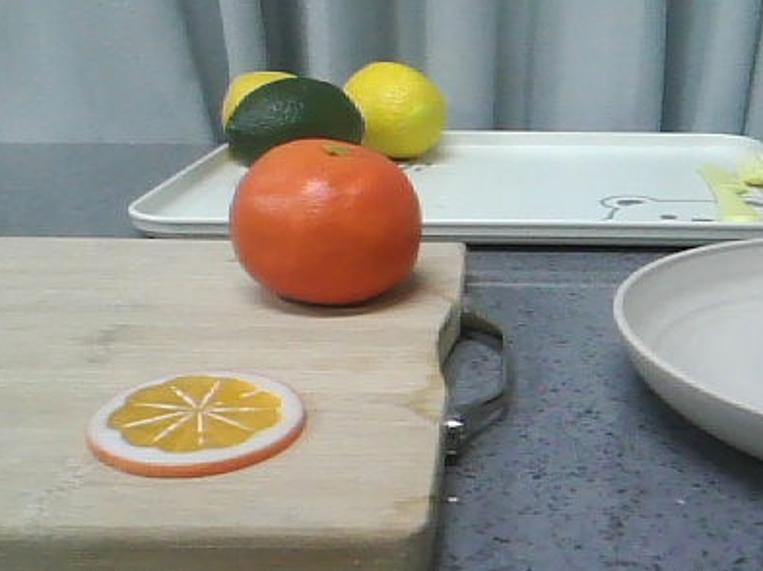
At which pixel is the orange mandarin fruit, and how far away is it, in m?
(319, 222), 0.328 m
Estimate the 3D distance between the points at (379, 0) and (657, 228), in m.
0.446
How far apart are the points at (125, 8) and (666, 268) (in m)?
0.535
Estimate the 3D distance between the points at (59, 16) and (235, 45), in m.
0.130
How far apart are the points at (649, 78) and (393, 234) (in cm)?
46.8
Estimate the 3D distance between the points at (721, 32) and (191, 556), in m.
0.646
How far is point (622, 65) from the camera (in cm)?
73.3
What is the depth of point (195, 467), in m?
0.238
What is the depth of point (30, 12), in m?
0.734
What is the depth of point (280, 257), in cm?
33.4
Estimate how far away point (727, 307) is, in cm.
38.1
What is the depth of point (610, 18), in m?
0.722
